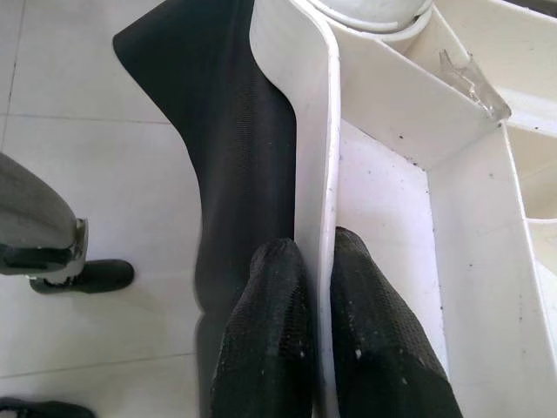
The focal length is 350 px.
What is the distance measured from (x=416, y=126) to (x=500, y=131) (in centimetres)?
3.0

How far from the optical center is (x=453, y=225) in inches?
5.65

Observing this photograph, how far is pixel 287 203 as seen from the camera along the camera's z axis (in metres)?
0.12

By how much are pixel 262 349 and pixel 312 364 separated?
1.2 cm

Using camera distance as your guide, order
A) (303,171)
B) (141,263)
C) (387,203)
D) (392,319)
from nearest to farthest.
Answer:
1. (392,319)
2. (303,171)
3. (387,203)
4. (141,263)

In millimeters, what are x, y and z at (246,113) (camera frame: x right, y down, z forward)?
(-12, -35, 138)

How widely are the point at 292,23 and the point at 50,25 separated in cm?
102.8

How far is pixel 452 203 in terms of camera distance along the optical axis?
146mm

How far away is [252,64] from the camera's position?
0.14m

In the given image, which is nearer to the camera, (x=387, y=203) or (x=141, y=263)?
(x=387, y=203)

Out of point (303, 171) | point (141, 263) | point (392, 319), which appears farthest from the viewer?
point (141, 263)

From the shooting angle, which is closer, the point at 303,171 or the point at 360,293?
the point at 360,293

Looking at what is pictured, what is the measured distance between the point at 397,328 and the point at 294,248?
2.6 cm

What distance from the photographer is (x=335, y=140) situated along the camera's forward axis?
0.08 metres

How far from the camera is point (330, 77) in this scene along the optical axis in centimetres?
9.1

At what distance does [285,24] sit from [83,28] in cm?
100.8

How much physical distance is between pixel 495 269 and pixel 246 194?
9.0 centimetres

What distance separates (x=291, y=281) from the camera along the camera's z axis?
0.227 ft

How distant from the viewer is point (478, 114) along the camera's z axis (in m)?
0.13

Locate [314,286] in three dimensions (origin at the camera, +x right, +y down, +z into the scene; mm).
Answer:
(8, 18, 76)

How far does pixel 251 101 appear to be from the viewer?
137 millimetres

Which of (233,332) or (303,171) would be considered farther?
(303,171)

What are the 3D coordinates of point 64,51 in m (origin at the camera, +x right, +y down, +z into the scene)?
(-0.519, -0.367, 0.869)
